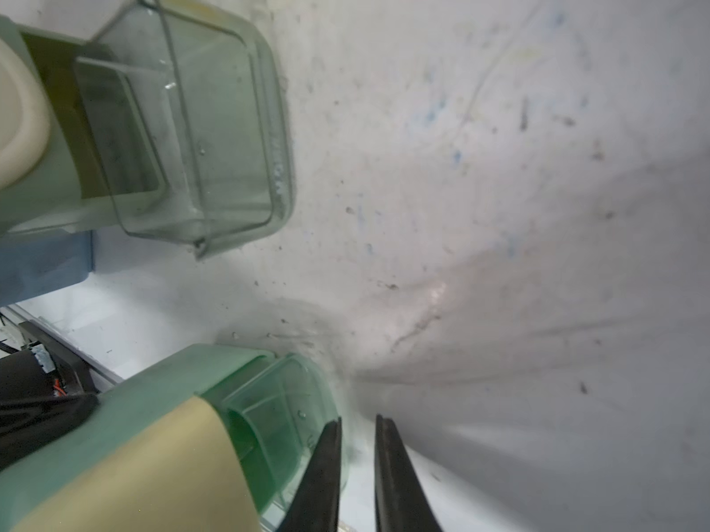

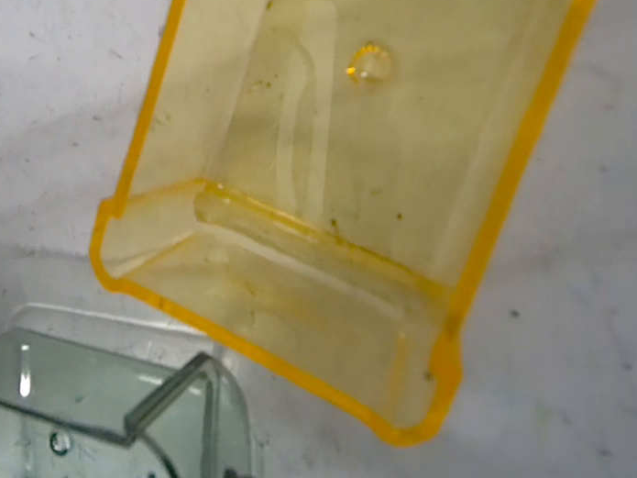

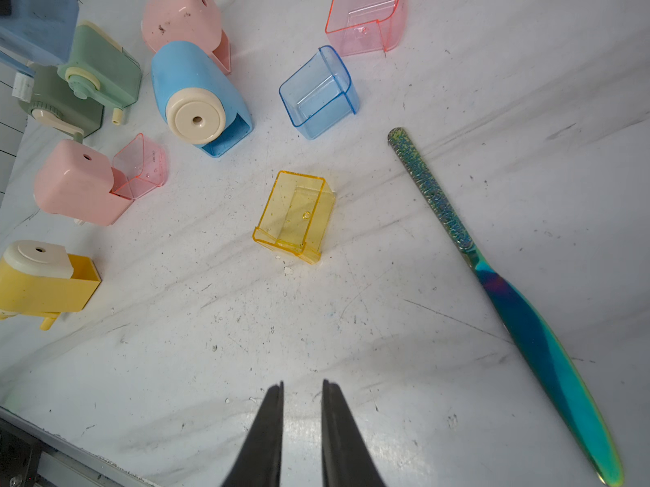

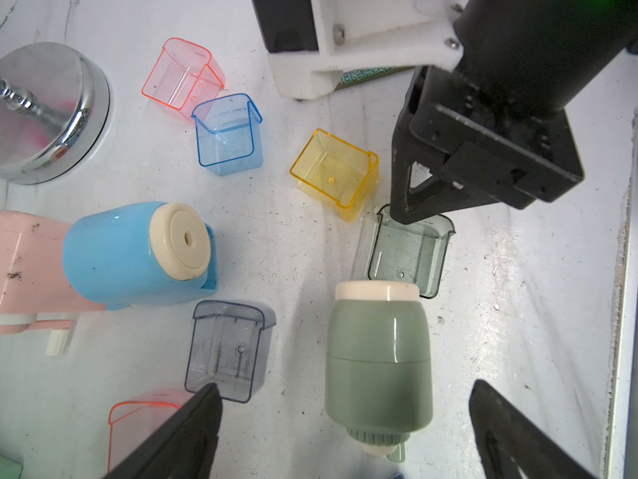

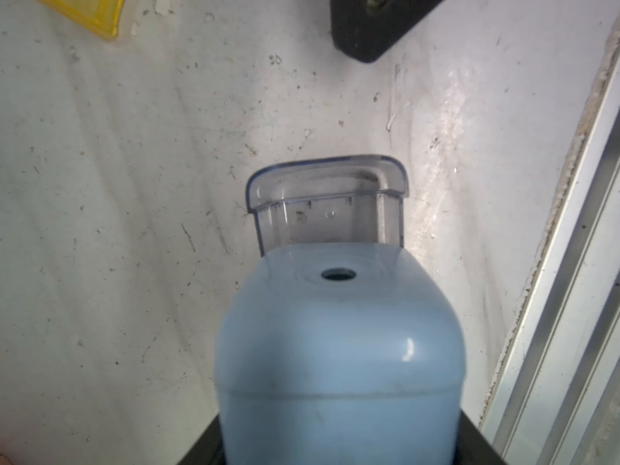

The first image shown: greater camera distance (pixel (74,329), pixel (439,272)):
pixel (74,329)
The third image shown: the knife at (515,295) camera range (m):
0.176
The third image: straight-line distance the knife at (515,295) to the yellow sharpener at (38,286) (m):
0.424
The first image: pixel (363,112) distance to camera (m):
0.074
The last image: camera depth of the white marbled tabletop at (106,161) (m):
0.121
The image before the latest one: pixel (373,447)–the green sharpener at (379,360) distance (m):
0.042
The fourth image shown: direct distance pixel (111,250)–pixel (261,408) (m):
0.143
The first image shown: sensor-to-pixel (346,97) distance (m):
0.075
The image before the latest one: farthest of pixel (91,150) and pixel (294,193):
pixel (91,150)
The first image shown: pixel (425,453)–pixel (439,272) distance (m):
0.060
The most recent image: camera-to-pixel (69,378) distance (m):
0.146
